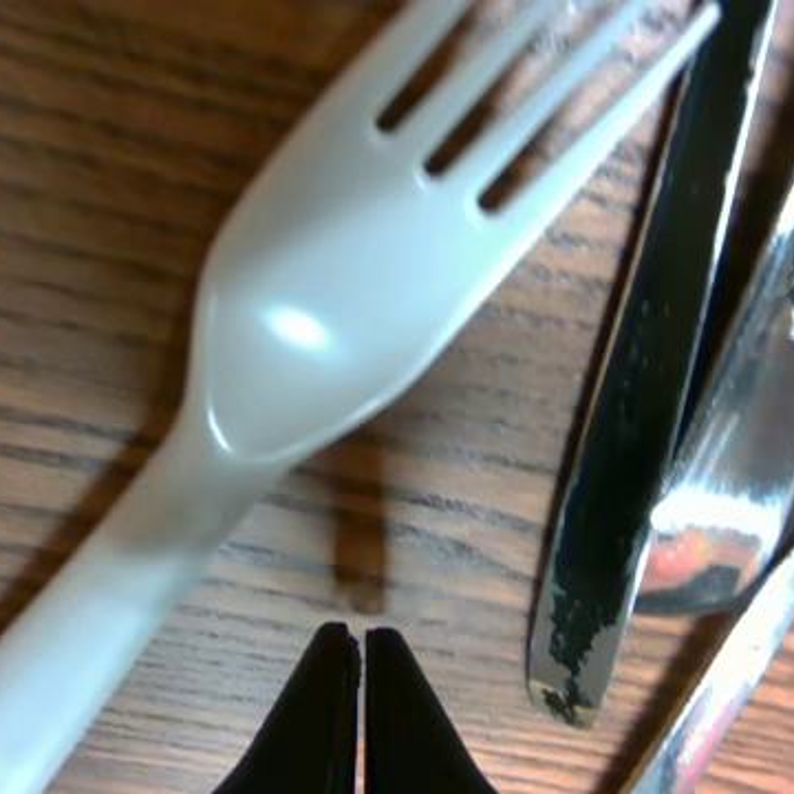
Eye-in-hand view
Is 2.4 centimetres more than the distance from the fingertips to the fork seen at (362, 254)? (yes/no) no
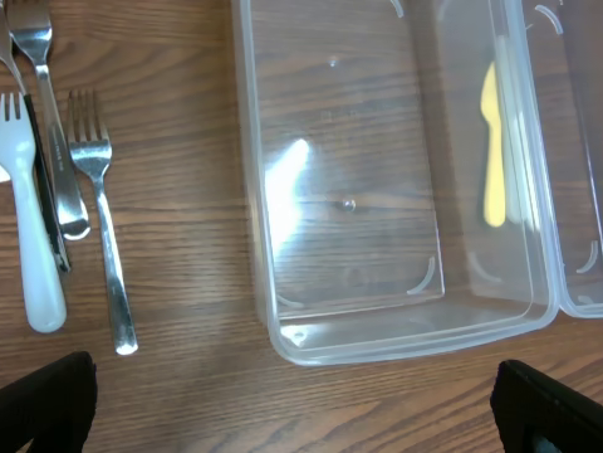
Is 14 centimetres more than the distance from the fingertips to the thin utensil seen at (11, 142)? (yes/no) no
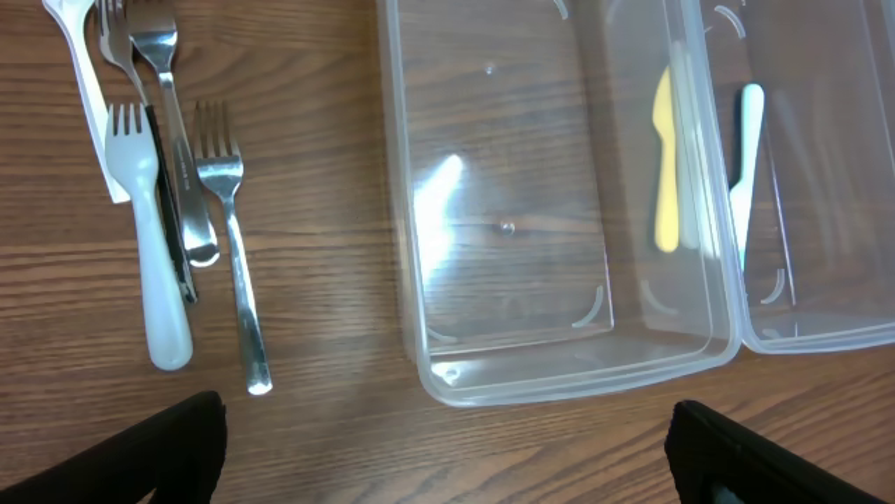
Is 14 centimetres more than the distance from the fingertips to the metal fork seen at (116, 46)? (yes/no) no
